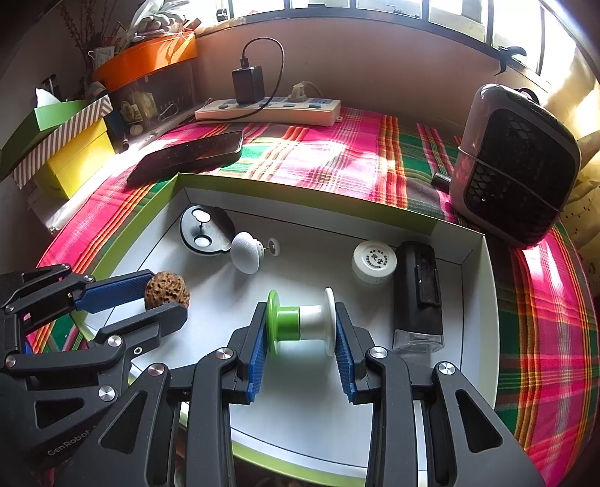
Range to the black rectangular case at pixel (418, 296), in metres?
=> 0.108 m
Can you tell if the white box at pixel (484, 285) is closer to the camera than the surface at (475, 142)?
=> yes
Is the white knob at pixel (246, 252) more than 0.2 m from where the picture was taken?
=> no
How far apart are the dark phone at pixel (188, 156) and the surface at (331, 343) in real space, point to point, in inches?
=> 10.4 in
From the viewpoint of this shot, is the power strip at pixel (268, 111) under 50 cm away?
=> yes
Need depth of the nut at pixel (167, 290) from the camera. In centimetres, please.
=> 11.4 cm
